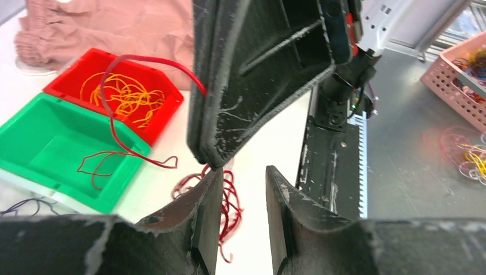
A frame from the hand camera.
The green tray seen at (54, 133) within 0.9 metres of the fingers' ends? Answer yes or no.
Yes
